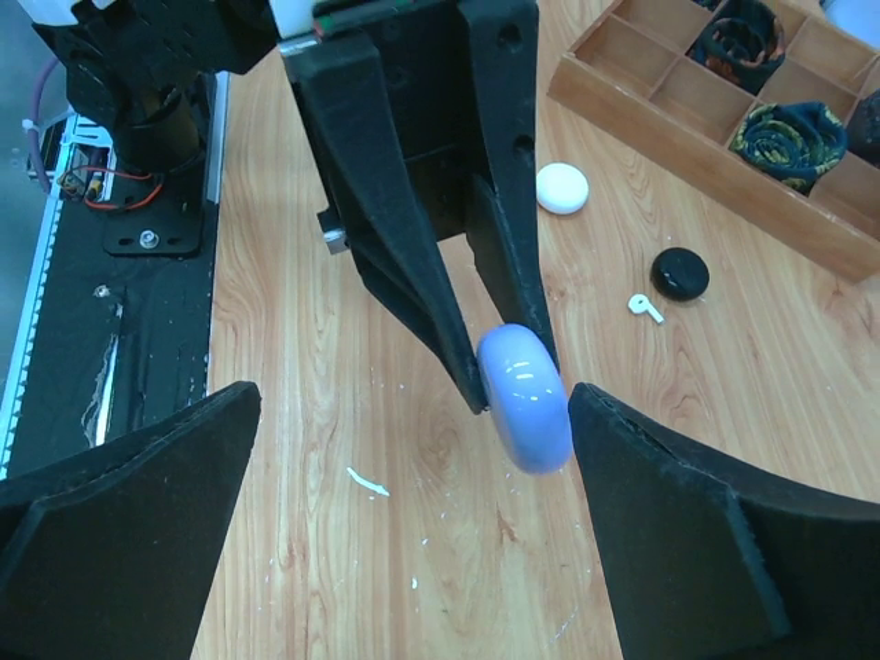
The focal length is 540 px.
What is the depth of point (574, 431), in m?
0.150
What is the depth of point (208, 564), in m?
0.118
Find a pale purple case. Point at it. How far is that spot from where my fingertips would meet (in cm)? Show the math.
Where the fingertips would meet: pixel (412, 397), depth ≈ 14.9 cm
Pale purple case: pixel (517, 370), depth ≈ 15.7 cm
Ahead = object depth − fingertip depth = 15.7 − 14.9 = 0.8 cm
Right of the fingertips ≈ 3.0 cm
Down from the fingertips ≈ -0.7 cm
Distance = √(ahead² + right² + down²) = √(0.8² + 3.0² + (-0.7)²) = 3.2 cm
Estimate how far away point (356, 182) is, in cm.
15.8
